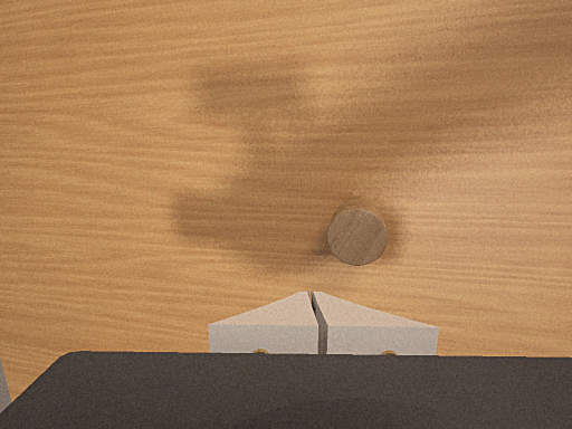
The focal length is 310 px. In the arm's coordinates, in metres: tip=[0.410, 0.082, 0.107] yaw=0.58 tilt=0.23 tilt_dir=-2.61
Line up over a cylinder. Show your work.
Cylinder: at (356, 232)
Going straight down, the gripper lands at: (329, 243)
Gap right in the picture ≈ 0.019 m
Gap up in the picture ≈ 0.018 m
Picture right, in the arm's axes = (cos(yaw), sin(yaw)) = (cos(0.58), sin(0.58)) = (0.836, 0.548)
Picture up, in the arm's axes = (-sin(yaw), cos(yaw)) = (-0.548, 0.836)
Move = gap right * picture right + gap up * picture up = 0.019 * (0.836, 0.548) + 0.018 * (-0.548, 0.836) = (0.006, 0.025) m
Target = tip + move = (0.410, 0.082) + (0.006, 0.025) = (0.416, 0.107) m
Length of the move = sqrt(0.006^2 + 0.025^2) = 0.026 m
Lined up already (within 0.02 m)? 0.026 >= 0.02, so no
